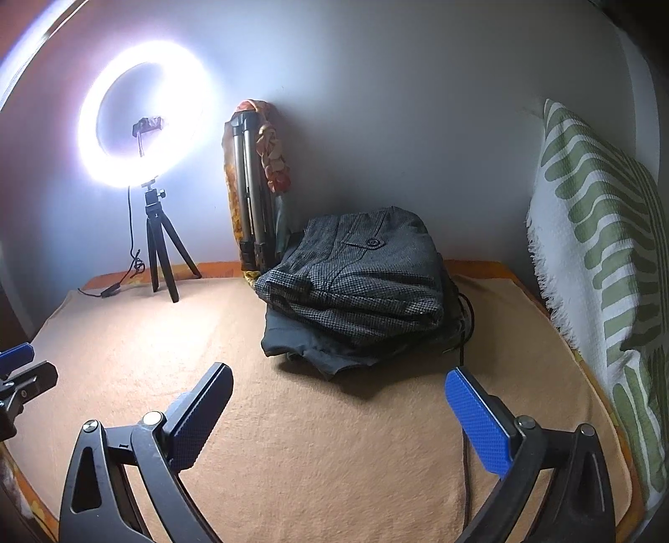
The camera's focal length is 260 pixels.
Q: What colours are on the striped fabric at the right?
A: The striped fabric at the right is green and white.
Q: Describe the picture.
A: A gripper's jaws with blue pads reach over a cloth-covered surface holding folded dark clothes, a lit ring light on a small tripod and an upright folded tripod, with a patterned green fabric at the right.
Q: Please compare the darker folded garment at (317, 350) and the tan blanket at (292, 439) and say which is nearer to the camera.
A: the tan blanket
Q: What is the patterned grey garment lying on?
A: Another folded, plainer dark garment.
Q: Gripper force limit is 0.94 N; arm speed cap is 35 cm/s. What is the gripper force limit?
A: 0.94 N
